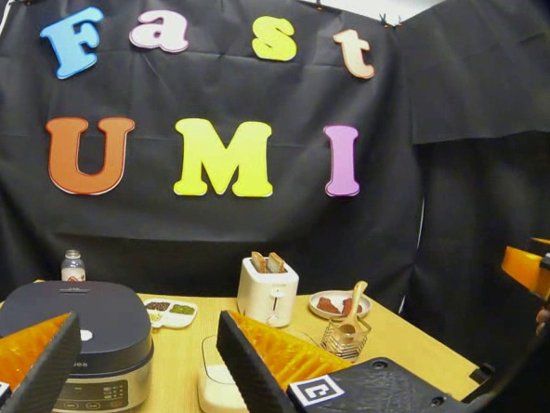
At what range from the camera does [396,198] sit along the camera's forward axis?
120.6cm

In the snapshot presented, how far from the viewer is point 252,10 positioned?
98.3cm

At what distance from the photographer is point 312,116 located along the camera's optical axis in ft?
3.543

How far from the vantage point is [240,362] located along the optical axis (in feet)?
0.371

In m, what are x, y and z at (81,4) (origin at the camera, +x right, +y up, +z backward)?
(-0.664, 0.932, -0.722)

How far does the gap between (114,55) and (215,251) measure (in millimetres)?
879

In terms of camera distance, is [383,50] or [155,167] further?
[383,50]

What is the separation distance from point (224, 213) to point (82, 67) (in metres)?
0.791

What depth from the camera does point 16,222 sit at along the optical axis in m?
0.718

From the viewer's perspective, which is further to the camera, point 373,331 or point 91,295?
point 373,331

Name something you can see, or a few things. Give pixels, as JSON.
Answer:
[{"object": "lidded rice cooker", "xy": [80, 336]}]

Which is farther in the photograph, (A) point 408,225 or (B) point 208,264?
(A) point 408,225

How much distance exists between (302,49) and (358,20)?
432 millimetres

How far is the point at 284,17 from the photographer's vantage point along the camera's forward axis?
1.032m

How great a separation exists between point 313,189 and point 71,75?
995 millimetres

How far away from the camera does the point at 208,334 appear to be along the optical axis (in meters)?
0.636

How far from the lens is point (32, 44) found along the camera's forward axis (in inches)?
26.40

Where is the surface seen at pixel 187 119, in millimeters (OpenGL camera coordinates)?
(-285, 337, -936)
